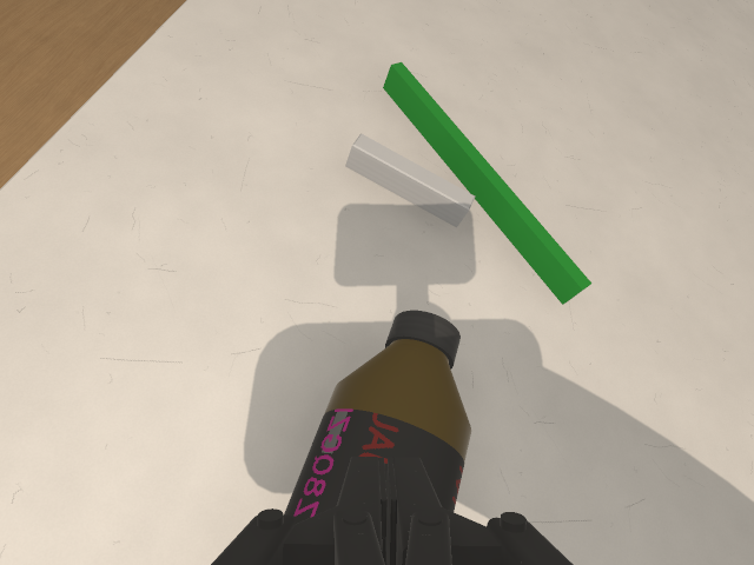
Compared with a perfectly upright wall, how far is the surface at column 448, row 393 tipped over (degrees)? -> 52
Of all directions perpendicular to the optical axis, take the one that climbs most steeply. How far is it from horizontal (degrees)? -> 33
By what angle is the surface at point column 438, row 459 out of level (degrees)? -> 24
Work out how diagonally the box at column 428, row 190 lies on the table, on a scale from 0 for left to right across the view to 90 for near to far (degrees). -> 24
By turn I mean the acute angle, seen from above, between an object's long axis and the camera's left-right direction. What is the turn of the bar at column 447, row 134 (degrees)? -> 54
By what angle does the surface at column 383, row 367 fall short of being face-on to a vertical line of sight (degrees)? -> 49
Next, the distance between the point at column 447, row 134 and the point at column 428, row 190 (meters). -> 0.05
